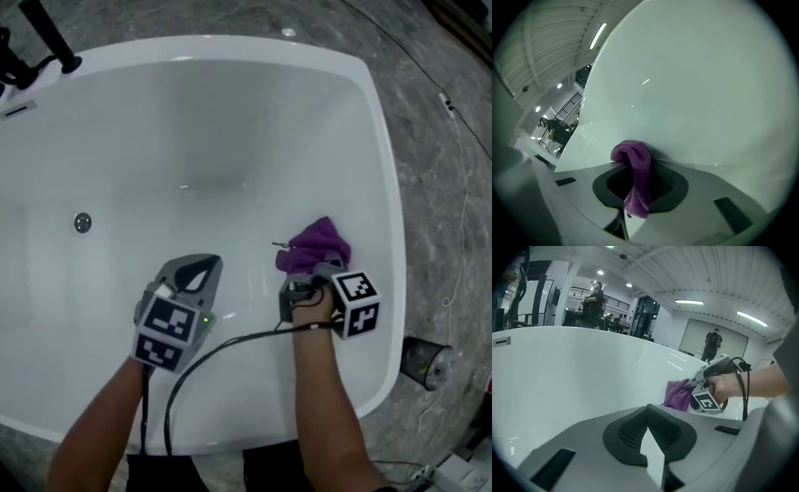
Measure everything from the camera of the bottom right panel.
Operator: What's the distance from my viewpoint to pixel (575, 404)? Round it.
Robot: approx. 26 centimetres
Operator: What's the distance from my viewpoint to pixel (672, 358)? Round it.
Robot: approx. 35 centimetres
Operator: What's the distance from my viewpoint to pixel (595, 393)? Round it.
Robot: approx. 32 centimetres
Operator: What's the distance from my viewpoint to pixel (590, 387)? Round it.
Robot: approx. 30 centimetres
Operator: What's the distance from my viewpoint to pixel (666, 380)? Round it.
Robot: approx. 37 centimetres
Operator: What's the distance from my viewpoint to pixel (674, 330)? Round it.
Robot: approx. 405 centimetres
